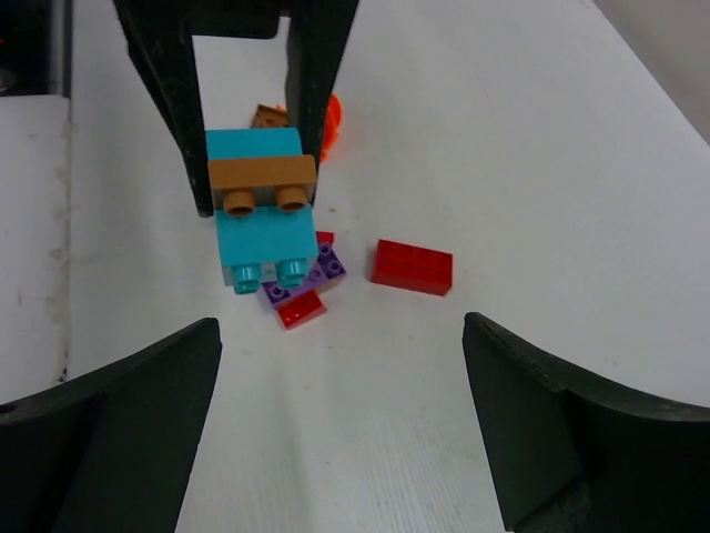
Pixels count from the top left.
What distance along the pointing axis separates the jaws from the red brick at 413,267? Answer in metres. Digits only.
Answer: 0.144
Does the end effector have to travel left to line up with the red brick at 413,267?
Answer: No
